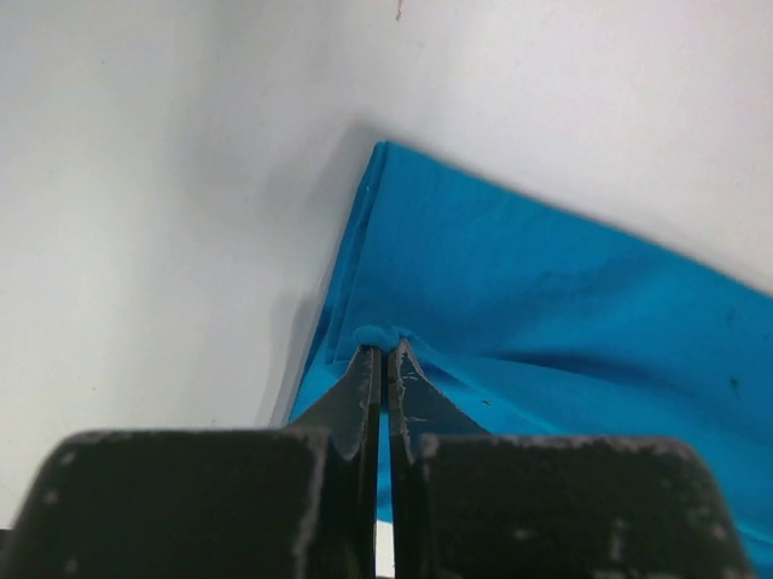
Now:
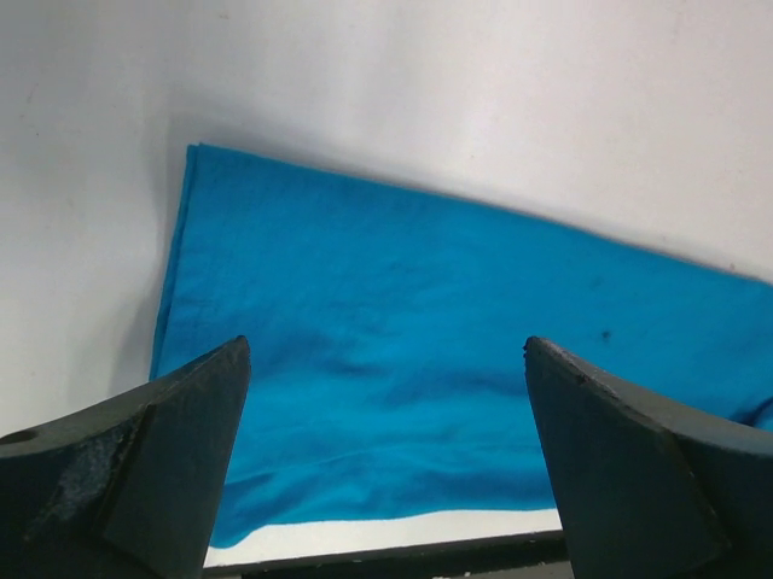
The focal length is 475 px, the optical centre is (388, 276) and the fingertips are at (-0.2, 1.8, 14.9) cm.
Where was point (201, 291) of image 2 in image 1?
[387, 256]
